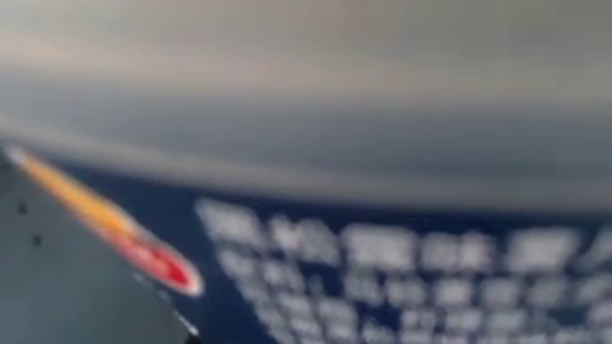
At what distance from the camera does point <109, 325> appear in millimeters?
~316 millimetres.
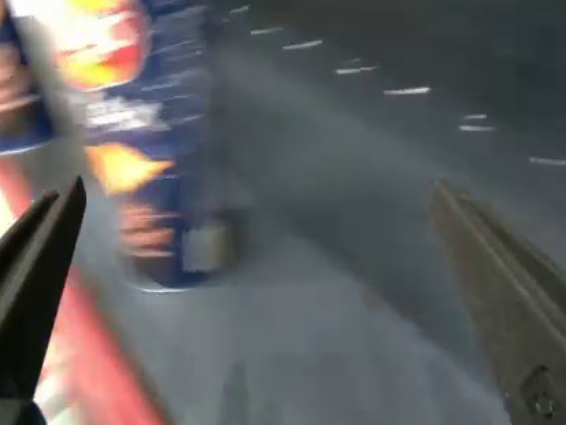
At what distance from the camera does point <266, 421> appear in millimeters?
~237 millimetres.
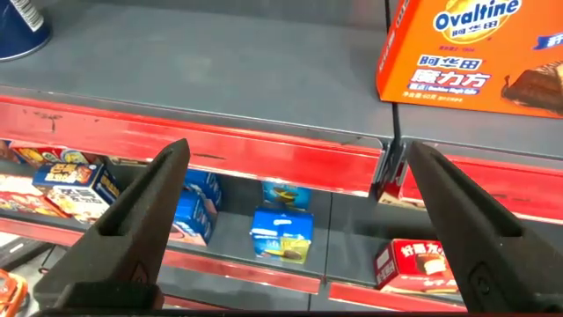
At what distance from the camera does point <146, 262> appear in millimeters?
~82 millimetres.
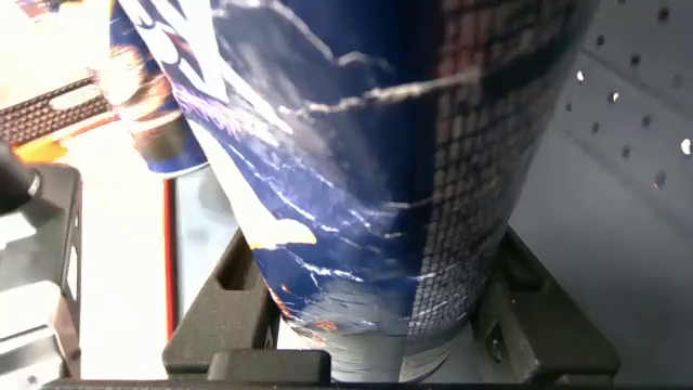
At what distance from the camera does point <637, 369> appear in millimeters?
~176 millimetres.
